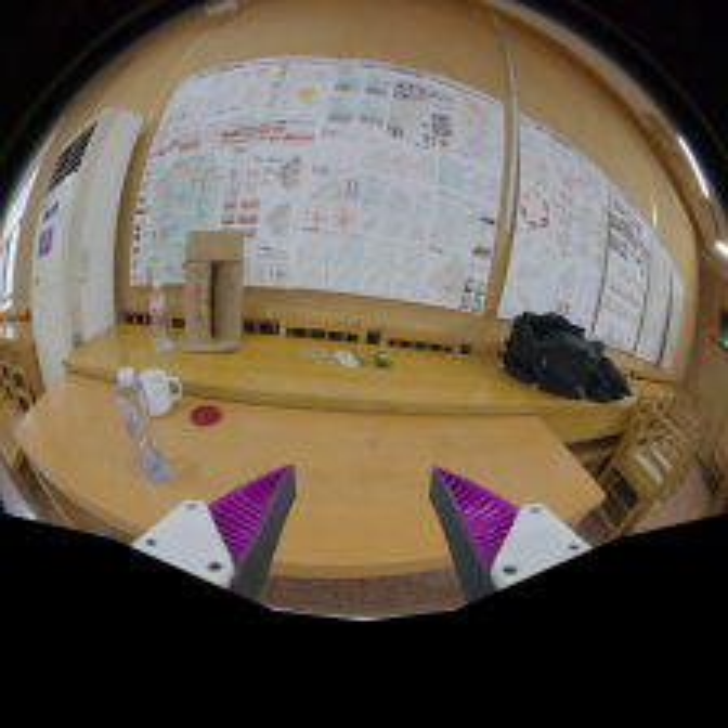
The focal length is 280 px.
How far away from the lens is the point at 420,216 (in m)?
1.03

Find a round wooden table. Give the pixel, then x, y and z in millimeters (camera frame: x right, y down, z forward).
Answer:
(375, 456), at (25, 213, 626)

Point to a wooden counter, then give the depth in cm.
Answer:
[359,359], 101.2 cm

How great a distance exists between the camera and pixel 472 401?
84.7 centimetres

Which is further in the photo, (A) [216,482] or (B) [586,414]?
(B) [586,414]

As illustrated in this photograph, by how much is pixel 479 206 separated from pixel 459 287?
15.22 inches

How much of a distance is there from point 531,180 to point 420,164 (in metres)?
0.58

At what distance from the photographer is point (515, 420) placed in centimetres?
85.6

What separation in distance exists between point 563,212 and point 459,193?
658mm

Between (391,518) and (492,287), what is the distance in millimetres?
1095

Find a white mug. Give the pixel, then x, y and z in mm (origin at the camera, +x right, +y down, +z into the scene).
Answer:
(157, 391), at (-501, 69, 551)

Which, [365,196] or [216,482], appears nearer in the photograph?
[216,482]

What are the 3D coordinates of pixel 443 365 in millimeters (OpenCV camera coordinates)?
(311, 10, 1088)

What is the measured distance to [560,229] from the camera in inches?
42.80

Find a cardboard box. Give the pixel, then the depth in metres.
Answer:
(212, 287), 0.900 metres

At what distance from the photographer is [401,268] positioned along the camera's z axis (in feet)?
3.63

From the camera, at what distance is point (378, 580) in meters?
0.89

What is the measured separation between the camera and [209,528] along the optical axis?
76 mm

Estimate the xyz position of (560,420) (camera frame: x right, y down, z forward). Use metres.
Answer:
(0.813, 0.240, 0.954)

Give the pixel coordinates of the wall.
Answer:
(398,43)

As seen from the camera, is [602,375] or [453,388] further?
[602,375]

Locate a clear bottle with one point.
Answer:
(138, 427)

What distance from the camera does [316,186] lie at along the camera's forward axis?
937 mm
